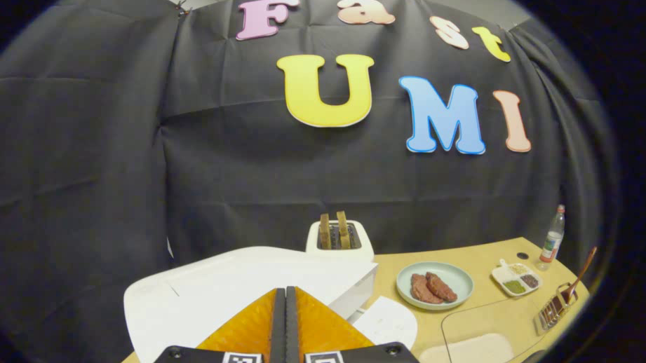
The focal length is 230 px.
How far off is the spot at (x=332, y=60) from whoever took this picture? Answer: 73.8 cm or so.
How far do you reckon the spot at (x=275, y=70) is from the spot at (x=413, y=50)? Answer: Roughly 57.0 cm.
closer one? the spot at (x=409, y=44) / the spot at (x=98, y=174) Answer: the spot at (x=98, y=174)
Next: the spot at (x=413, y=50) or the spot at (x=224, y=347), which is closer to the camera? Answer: The spot at (x=224, y=347) is nearer.
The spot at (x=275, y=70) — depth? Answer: That's 75.1 cm.
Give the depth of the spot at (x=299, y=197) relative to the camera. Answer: Close to 77.2 cm.
